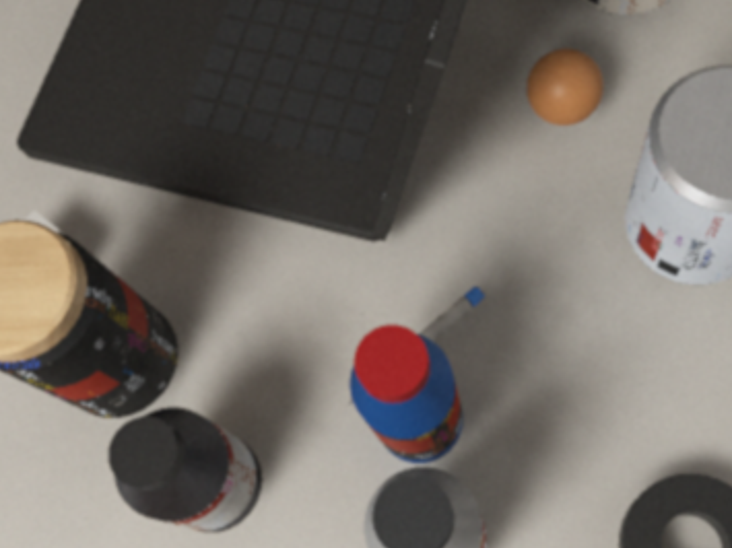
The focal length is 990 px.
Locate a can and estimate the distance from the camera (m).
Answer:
(718,172), 0.430 m

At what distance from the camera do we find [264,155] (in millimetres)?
574

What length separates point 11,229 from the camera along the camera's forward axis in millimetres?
438

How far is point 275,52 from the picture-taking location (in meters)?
0.59

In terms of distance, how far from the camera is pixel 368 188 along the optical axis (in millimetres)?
558

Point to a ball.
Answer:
(566, 87)

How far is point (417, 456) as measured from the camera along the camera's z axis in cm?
49.2

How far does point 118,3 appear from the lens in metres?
0.62

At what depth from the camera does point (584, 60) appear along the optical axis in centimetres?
53.5

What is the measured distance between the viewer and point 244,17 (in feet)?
1.99

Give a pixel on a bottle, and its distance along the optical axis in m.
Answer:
(184, 470), 0.437 m
